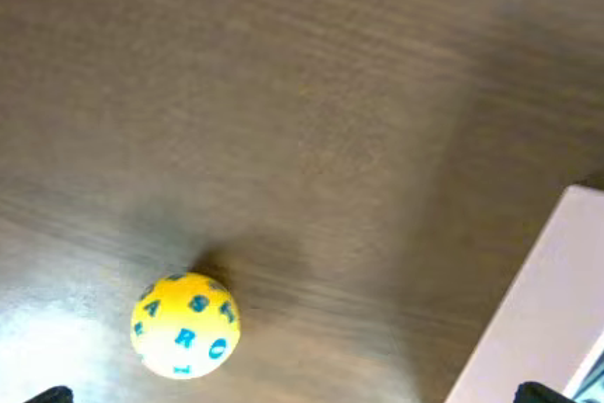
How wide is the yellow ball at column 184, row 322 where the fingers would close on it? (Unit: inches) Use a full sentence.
A gripper closing on the yellow ball at column 184, row 322 needs an opening of about 2.5in.

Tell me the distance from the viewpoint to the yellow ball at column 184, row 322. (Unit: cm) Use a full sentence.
The depth of the yellow ball at column 184, row 322 is 26.2cm.

